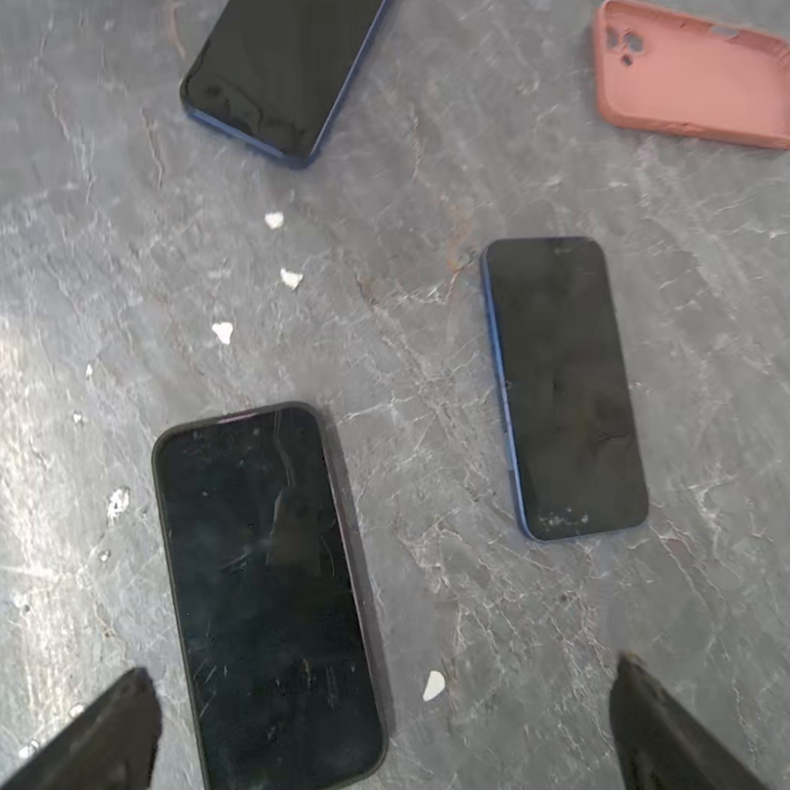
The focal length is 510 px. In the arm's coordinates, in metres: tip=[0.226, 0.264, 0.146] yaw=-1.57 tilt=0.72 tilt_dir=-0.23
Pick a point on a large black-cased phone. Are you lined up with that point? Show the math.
Large black-cased phone: pixel (268, 608)
Going straight down, the gripper lands at: (313, 607)
Error right in the picture ≈ -0.019 m
Error up in the picture ≈ 0.000 m
Picture right, in the arm's axes = (cos(yaw), sin(yaw)) = (cos(-1.57), sin(-1.57)) = (0.001, -1.000)
Picture up, in the arm's axes = (-sin(yaw), cos(yaw)) = (1.000, 0.001)
Move = error right · picture right + error up · picture up = -0.019 · (0.001, -1.000) + 0.000 · (1.000, 0.001) = (0.000, 0.019) m
Target = tip + move = (0.226, 0.264) + (0.000, 0.019) = (0.226, 0.283) m
Length of the move = √(0.000² + 0.019²) = 0.019 m
Lined up (within 0.02 m)? 0.019 < 0.02, so yes
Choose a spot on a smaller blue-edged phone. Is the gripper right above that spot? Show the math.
Smaller blue-edged phone: pixel (564, 386)
Going straight down, the gripper lands at: (313, 607)
Error right in the picture ≈ 0.125 m
Error up in the picture ≈ 0.097 m
Picture right, in the arm's axes = (cos(yaw), sin(yaw)) = (cos(-1.57), sin(-1.57)) = (0.001, -1.000)
Picture up, in the arm's axes = (-sin(yaw), cos(yaw)) = (1.000, 0.001)
Move = error right · picture right + error up · picture up = 0.125 · (0.001, -1.000) + 0.097 · (1.000, 0.001) = (0.097, -0.125) m
Target = tip + move = (0.226, 0.264) + (0.097, -0.125) = (0.323, 0.139) m
Length of the move = √(0.097² + (-0.125)²) = 0.158 m
Lined up (within 0.02 m)? 0.158 ≥ 0.02, so no
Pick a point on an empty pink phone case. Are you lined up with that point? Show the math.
Empty pink phone case: pixel (701, 75)
Going straight down, the gripper lands at: (313, 607)
Error right in the picture ≈ 0.240 m
Error up in the picture ≈ 0.299 m
Picture right, in the arm's axes = (cos(yaw), sin(yaw)) = (cos(-1.57), sin(-1.57)) = (0.001, -1.000)
Picture up, in the arm's axes = (-sin(yaw), cos(yaw)) = (1.000, 0.001)
Move = error right · picture right + error up · picture up = 0.240 · (0.001, -1.000) + 0.299 · (1.000, 0.001) = (0.299, -0.240) m
Target = tip + move = (0.226, 0.264) + (0.299, -0.240) = (0.525, 0.024) m
Length of the move = √(0.299² + (-0.240)²) = 0.383 m
Lined up (within 0.02 m)? 0.383 ≥ 0.02, so no
